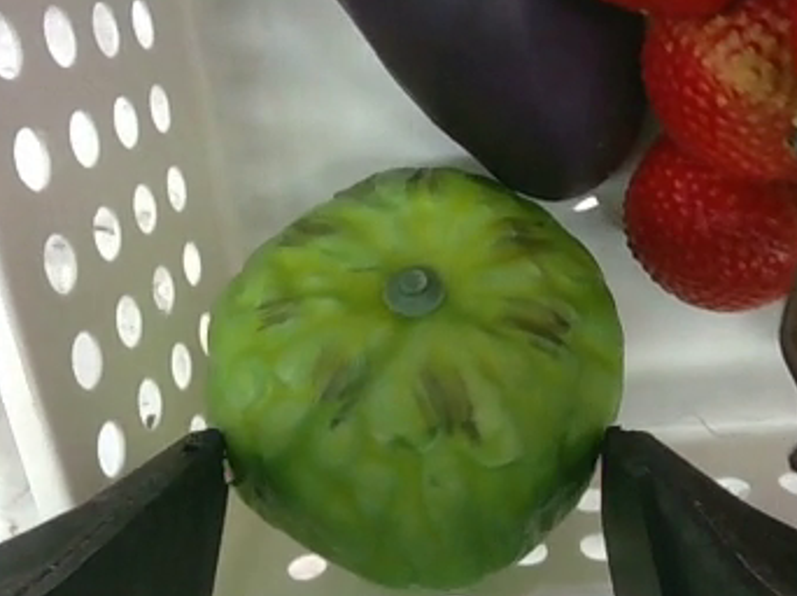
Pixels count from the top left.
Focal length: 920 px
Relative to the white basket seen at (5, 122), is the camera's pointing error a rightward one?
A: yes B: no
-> A
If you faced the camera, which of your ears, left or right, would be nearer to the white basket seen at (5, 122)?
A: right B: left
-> A
